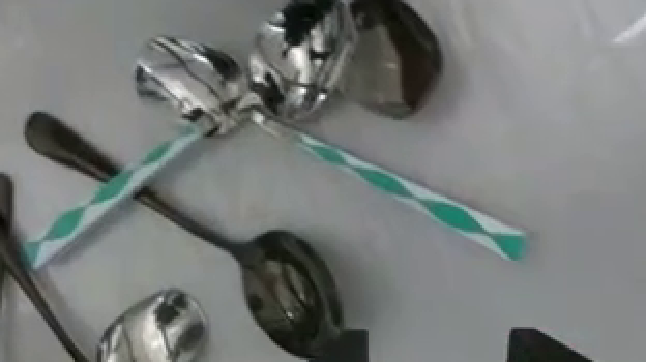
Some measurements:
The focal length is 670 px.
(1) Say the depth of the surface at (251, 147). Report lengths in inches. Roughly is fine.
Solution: 11 in.
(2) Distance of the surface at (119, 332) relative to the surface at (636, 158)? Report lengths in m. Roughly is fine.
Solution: 0.23 m.
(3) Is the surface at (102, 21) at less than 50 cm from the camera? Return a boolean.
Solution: True
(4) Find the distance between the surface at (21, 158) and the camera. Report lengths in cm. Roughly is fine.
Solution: 35 cm.
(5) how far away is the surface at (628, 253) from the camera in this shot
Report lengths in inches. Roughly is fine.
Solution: 9 in.
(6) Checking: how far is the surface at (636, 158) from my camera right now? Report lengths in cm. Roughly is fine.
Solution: 22 cm.
